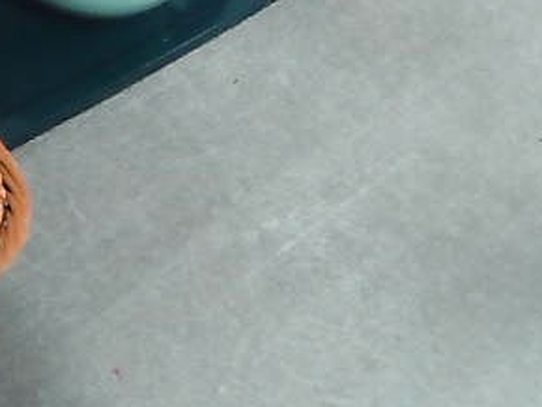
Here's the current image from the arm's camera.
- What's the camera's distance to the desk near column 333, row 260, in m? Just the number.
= 0.397
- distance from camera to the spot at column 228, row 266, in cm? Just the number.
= 37.5
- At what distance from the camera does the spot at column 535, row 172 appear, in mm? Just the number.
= 470
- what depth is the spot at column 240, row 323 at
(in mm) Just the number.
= 364
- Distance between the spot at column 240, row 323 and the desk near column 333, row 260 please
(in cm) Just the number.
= 5.9
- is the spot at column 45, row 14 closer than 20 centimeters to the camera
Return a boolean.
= false
